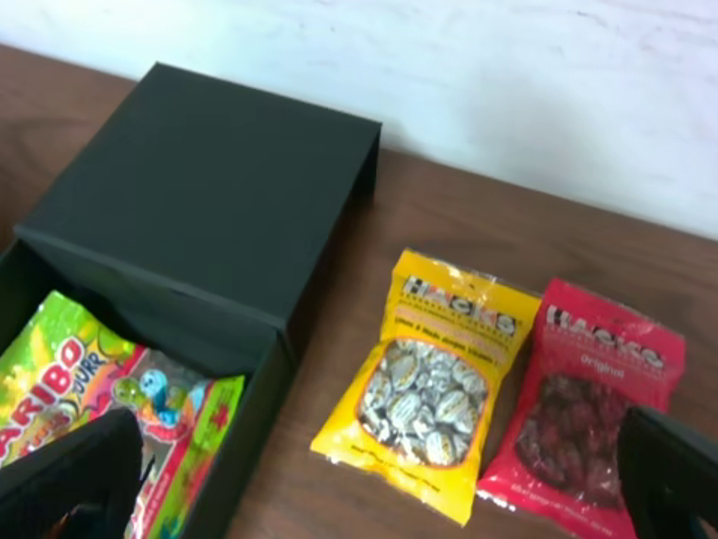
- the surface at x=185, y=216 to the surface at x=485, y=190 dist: 26.2 centimeters
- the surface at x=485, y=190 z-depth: 44.7 centimeters
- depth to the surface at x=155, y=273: 31.6 centimeters
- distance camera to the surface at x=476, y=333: 35.1 centimeters
